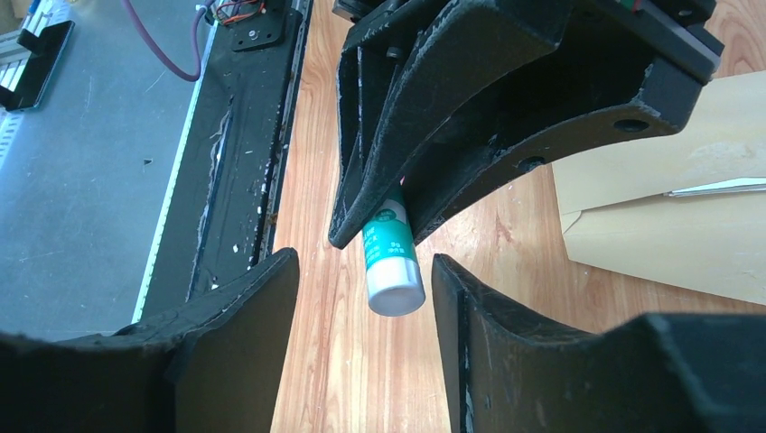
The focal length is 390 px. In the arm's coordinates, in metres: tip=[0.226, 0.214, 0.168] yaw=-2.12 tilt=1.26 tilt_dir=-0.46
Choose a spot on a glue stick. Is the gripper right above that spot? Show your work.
Glue stick: pixel (395, 280)
Going straight down, the gripper lands at: (432, 311)
Error right in the picture ≈ 0.017 m, ignoring height (the point only appears left of the landing spot because of the viewpoint)
Error up in the picture ≈ -0.012 m, ignoring height (the point only appears above the landing spot because of the viewpoint)
Picture right, in the arm's axes = (cos(yaw), sin(yaw)) = (cos(-2.12), sin(-2.12)) = (-0.522, -0.853)
Picture up, in the arm's axes = (-sin(yaw), cos(yaw)) = (0.853, -0.522)
Move = error right × picture right + error up × picture up = 0.017 × (-0.522, -0.853) + (-0.012) × (0.853, -0.522) = (-0.019, -0.008) m
Goal = tip + move = (0.226, 0.214) + (-0.019, -0.008) = (0.207, 0.206) m
Length of the move = √((-0.019)² + (-0.008)²) = 0.021 m
Lined up (within 0.02 m)? 0.021 ≥ 0.02, so no
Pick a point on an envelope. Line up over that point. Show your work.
Envelope: pixel (682, 239)
Going straight down, the gripper lands at: (432, 311)
Error right in the picture ≈ 0.169 m
Error up in the picture ≈ 0.038 m
Picture right, in the arm's axes = (cos(yaw), sin(yaw)) = (cos(-2.12), sin(-2.12)) = (-0.522, -0.853)
Picture up, in the arm's axes = (-sin(yaw), cos(yaw)) = (0.853, -0.522)
Move = error right × picture right + error up × picture up = 0.169 × (-0.522, -0.853) + 0.038 × (0.853, -0.522) = (-0.056, -0.164) m
Goal = tip + move = (0.226, 0.214) + (-0.056, -0.164) = (0.170, 0.050) m
Length of the move = √((-0.056)² + (-0.164)²) = 0.173 m
Lined up before the move (within 0.02 m)? 0.173 ≥ 0.02, so no
